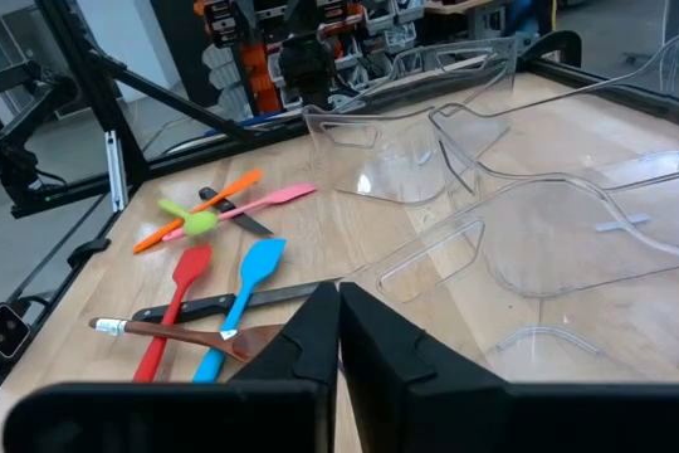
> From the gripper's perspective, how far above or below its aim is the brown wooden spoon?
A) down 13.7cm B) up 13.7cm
A
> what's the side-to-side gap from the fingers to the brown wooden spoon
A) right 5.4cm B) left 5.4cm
B
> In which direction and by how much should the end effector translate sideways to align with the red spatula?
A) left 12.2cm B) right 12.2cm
A
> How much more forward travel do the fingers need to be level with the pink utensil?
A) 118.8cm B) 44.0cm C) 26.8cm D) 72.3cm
B
